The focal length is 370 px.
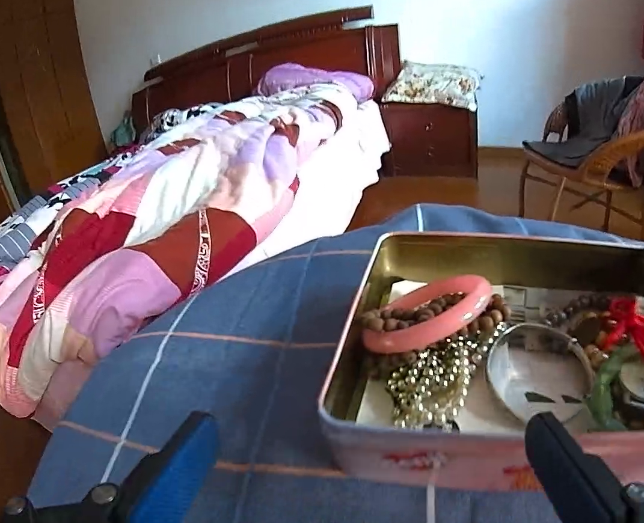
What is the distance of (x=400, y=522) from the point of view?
12.5 cm

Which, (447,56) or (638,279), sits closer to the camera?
(638,279)

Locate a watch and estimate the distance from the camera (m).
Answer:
[616,386], 0.123 m

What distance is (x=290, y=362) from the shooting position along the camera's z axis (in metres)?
0.22

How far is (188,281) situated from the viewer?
530 mm

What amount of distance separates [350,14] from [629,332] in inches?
89.06

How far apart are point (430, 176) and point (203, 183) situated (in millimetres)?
1498

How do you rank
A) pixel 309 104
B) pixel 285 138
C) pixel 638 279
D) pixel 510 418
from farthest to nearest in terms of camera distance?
1. pixel 309 104
2. pixel 285 138
3. pixel 638 279
4. pixel 510 418

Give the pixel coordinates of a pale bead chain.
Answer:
(427, 380)

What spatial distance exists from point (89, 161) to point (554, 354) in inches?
139.53

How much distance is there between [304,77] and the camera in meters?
1.77

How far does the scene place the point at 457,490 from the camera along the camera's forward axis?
0.13 meters

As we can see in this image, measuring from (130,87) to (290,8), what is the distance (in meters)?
1.49

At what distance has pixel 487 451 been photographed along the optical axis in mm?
111

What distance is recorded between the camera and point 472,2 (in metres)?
1.62

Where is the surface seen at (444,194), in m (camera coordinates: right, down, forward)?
(0.602, -0.349, 1.763)

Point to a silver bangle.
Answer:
[536,370]

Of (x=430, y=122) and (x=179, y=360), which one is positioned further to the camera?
(x=430, y=122)

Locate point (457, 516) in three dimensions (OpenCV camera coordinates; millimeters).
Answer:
(55, 107, 120)

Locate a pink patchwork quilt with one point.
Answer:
[139, 236]

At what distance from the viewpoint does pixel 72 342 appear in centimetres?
46.3

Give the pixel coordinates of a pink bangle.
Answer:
(427, 311)

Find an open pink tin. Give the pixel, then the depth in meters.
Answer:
(501, 461), 0.113 meters
